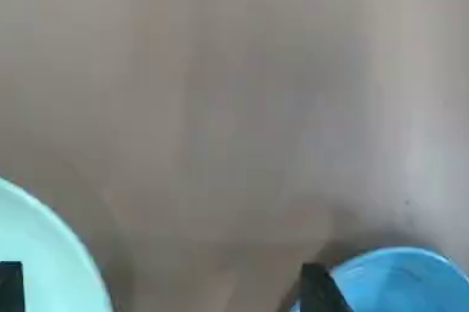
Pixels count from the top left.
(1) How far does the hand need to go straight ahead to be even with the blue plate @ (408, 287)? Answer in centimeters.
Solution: 15.5 centimeters
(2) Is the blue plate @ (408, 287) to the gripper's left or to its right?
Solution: Right
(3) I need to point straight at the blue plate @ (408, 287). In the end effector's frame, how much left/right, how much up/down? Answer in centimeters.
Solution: Right by 15.4 centimeters, then down by 8.5 centimeters
